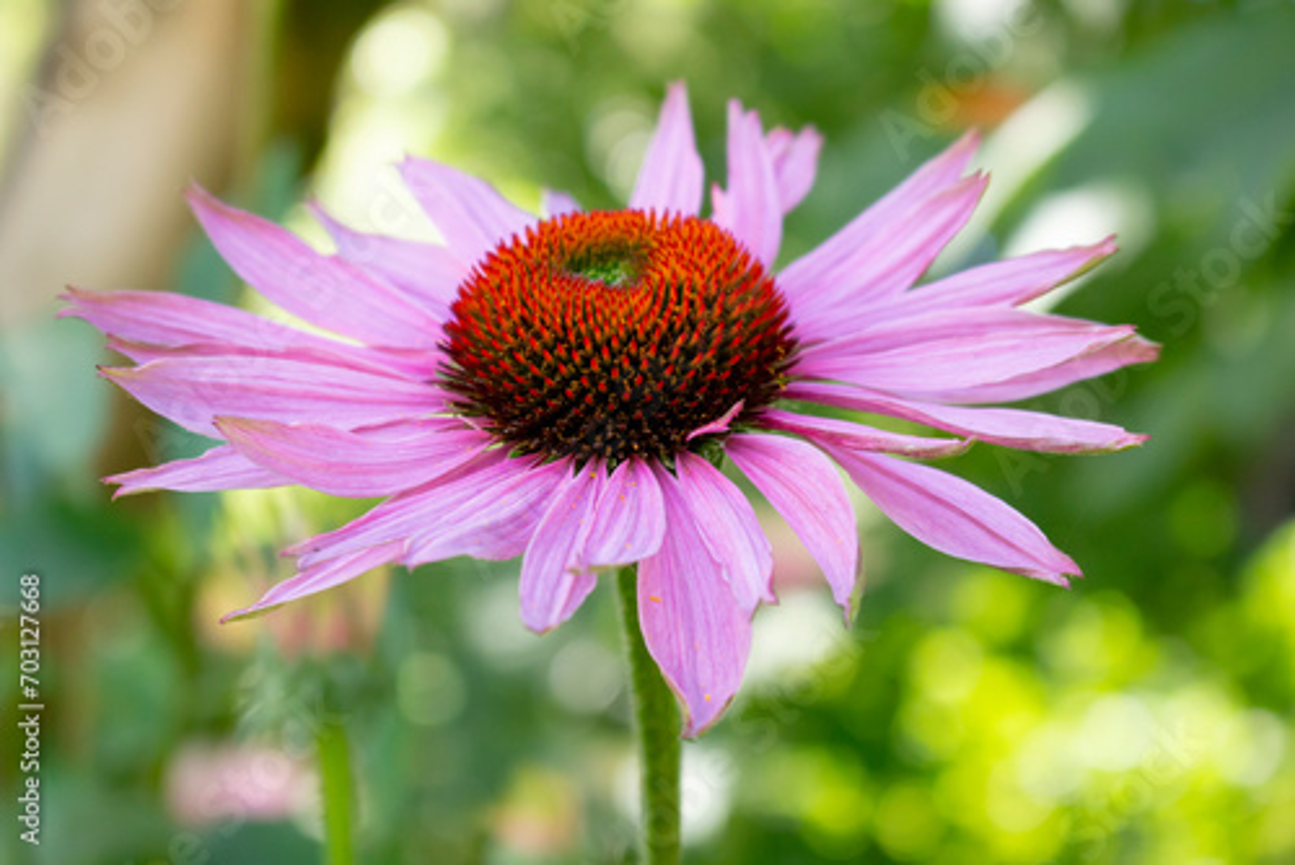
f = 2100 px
<question>For a 8 centimetres opening, is the spiky disc floret narrow enough? (yes/no)</question>
<answer>Yes</answer>
<question>How big is the purple coneflower at pixel (x=625, y=381) along its longest side?</question>
<answer>10 centimetres</answer>
<question>What's the range from the camera to the purple coneflower at pixel (x=625, y=381)?</question>
<answer>20 centimetres</answer>
